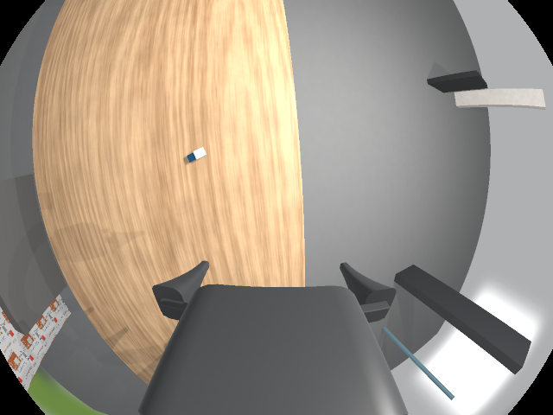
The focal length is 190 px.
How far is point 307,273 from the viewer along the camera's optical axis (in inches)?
46.67

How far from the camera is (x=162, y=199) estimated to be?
28.4cm

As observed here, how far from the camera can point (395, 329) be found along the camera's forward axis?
1.904 m

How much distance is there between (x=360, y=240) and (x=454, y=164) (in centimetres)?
157.3

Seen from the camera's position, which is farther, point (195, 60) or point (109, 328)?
point (109, 328)

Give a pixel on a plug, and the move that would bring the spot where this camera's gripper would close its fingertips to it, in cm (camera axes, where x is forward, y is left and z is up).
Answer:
(196, 155), offset (14.5, 12.3, 12.3)

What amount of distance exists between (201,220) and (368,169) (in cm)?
111.3

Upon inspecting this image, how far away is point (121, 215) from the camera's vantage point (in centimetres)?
26.7

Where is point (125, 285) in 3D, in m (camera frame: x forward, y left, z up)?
(0.294, 0.315, -0.164)

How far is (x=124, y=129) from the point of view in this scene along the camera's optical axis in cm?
23.5

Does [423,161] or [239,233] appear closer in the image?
[239,233]

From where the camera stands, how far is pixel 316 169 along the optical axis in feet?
3.373

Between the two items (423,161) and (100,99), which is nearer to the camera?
(100,99)

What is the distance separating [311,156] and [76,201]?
0.998m

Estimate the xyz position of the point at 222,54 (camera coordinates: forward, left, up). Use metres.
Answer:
(0.247, 0.092, 0.261)

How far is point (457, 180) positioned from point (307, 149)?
79.51 inches

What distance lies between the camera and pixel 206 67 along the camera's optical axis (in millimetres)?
248

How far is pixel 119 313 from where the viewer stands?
0.988 ft
